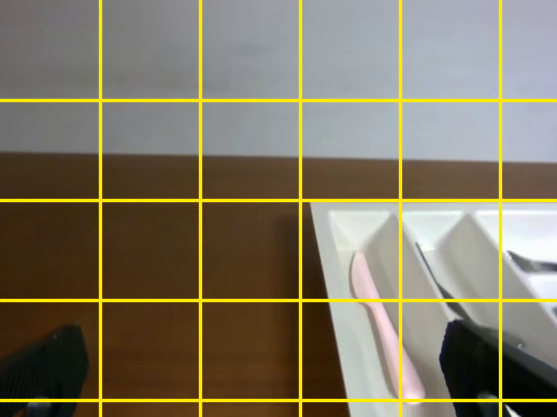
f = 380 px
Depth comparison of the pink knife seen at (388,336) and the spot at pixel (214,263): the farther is the spot at pixel (214,263).
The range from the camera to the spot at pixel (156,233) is 17.7 inches.
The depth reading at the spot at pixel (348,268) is 16.2 inches.
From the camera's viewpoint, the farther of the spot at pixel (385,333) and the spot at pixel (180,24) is the spot at pixel (180,24).
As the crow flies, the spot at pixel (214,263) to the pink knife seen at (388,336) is 7.5 inches.
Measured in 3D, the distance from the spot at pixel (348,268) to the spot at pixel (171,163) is 13.3 inches.
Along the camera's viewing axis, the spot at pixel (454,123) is 23.9 inches out.
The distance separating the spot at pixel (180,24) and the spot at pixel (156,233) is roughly 11.7 inches.
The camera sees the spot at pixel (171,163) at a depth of 23.5 inches.
